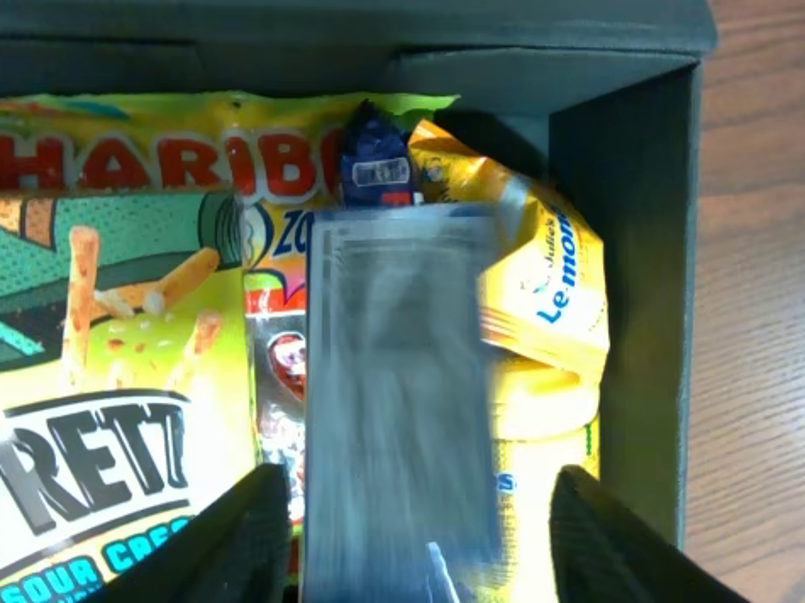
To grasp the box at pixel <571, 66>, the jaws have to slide right.
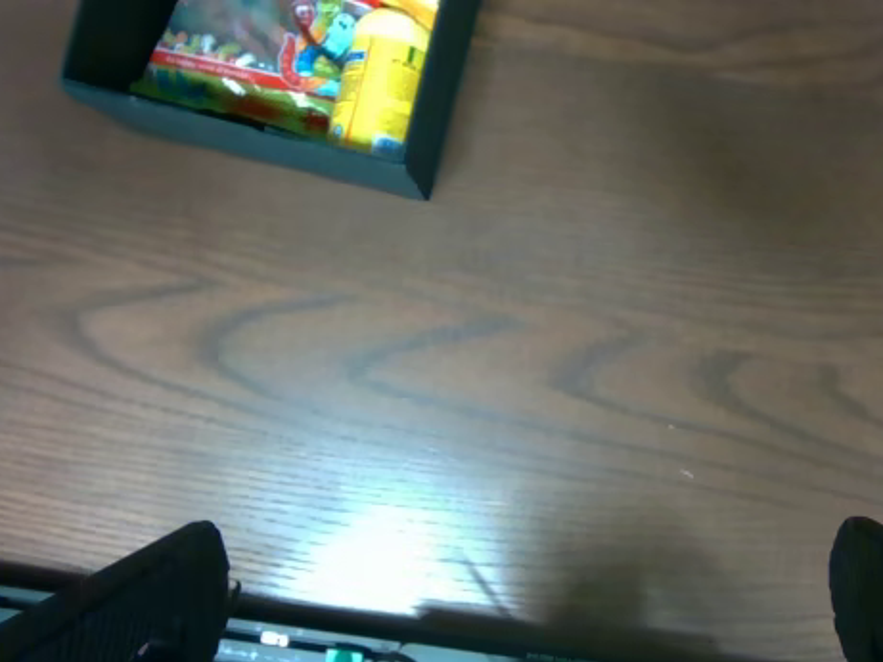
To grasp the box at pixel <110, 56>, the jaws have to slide left.
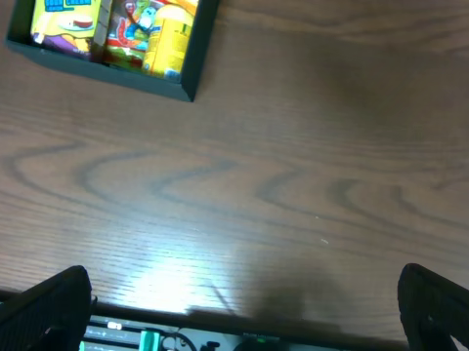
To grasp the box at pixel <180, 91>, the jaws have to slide left.
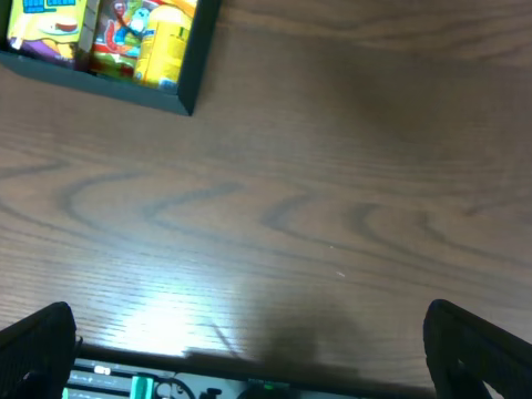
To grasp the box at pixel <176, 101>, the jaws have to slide left.
